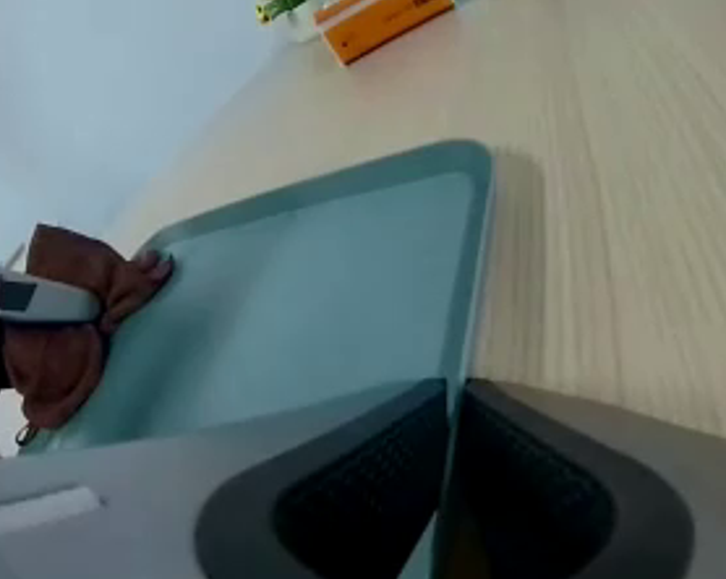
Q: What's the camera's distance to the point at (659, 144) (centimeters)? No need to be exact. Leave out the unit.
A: 12
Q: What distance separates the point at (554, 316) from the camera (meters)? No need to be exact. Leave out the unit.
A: 0.12
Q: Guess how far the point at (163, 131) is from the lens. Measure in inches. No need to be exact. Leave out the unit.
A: 52
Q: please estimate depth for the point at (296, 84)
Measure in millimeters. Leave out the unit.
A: 509
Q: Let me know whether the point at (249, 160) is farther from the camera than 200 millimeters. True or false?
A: true
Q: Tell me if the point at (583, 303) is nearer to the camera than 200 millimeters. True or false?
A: true
